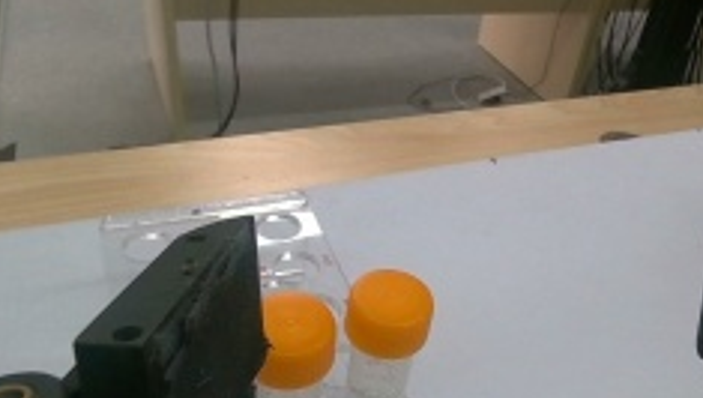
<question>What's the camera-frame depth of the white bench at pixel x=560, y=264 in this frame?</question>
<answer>35.7 centimeters</answer>
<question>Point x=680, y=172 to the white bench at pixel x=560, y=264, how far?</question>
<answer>16.3 centimeters</answer>
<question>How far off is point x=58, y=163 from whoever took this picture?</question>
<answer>44.0 centimeters</answer>
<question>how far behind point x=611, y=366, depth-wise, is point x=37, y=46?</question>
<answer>184.3 centimeters</answer>
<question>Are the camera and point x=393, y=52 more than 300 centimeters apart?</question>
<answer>Nope</answer>
